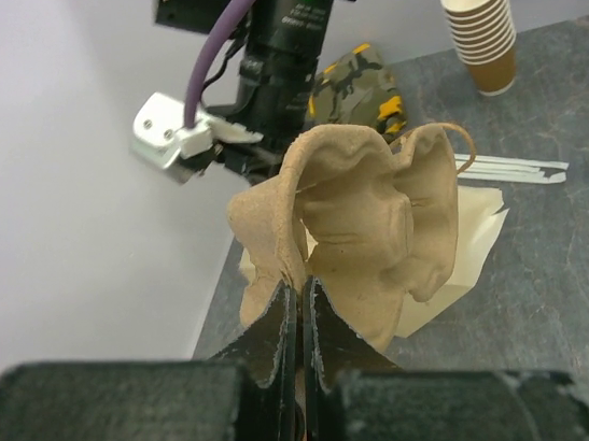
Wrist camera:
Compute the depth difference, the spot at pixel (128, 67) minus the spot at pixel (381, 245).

55.9 cm

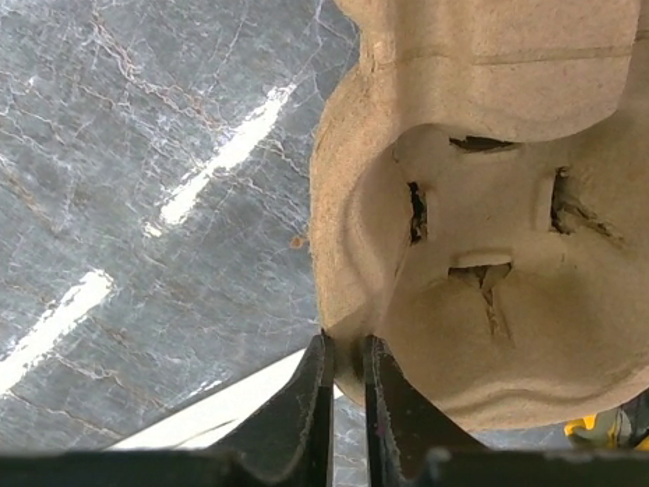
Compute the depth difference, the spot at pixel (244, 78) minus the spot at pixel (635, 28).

9.6 cm

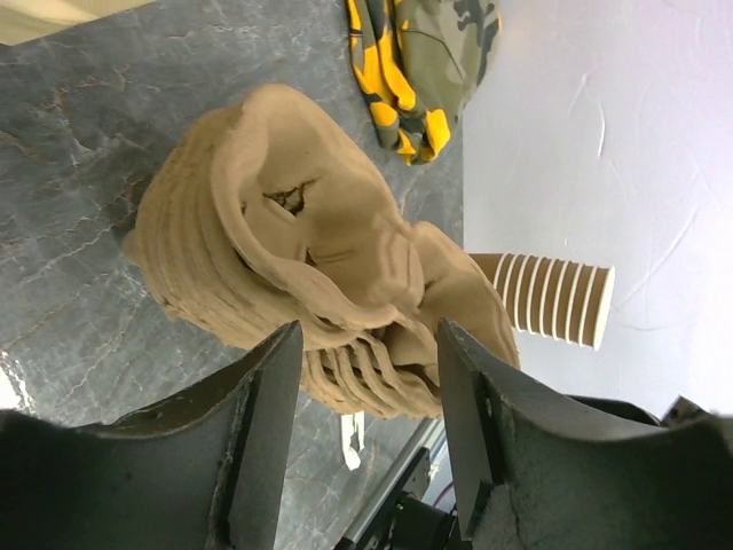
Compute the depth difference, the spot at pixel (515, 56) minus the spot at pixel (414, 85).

16.0 cm

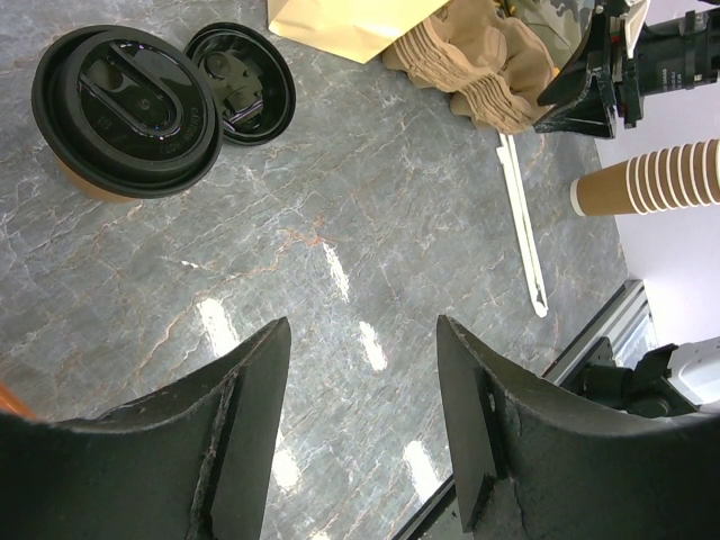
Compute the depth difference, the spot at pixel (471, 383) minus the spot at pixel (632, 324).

-71.7 cm

